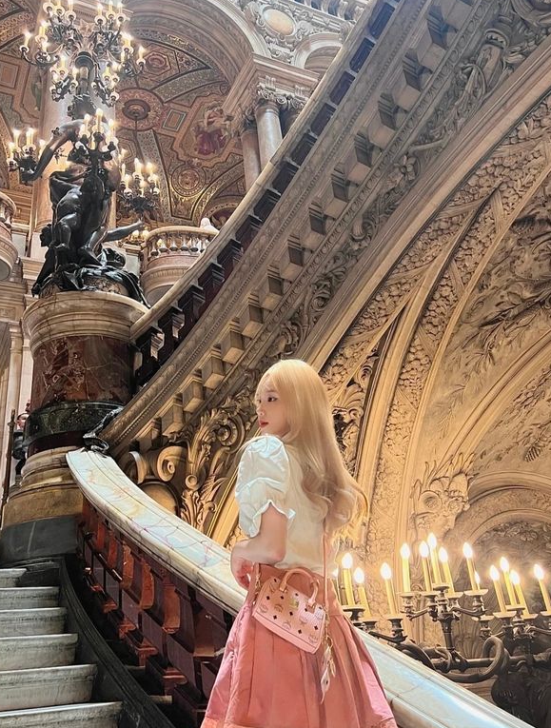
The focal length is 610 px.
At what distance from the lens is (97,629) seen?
2.53m

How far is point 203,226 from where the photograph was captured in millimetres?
13090

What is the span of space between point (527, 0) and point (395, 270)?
4.49 ft

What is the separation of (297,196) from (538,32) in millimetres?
1334

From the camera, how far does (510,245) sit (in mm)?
3577

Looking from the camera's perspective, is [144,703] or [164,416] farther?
[164,416]

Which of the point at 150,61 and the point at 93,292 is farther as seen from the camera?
the point at 150,61

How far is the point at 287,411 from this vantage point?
1367mm

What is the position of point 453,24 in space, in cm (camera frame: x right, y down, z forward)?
(79, -150, 271)

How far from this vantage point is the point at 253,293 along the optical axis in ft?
11.6

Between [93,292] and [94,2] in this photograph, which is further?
[94,2]

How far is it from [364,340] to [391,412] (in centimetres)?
68

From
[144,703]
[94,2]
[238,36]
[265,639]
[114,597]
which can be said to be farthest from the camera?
[238,36]

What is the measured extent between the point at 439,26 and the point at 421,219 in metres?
0.86

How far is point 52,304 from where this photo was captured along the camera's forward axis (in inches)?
166

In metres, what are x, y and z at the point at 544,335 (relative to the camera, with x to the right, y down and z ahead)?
(1.90, -0.20, 4.35)

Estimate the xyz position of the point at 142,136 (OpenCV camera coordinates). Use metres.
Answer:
(-3.40, -5.80, 15.52)

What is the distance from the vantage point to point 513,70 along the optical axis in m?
2.59

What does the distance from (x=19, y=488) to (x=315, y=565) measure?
10.5ft

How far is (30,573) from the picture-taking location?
3331 millimetres

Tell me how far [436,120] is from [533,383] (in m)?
2.56

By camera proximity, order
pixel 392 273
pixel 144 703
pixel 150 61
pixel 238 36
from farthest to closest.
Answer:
1. pixel 150 61
2. pixel 238 36
3. pixel 392 273
4. pixel 144 703

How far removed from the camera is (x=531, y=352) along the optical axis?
14.6 ft
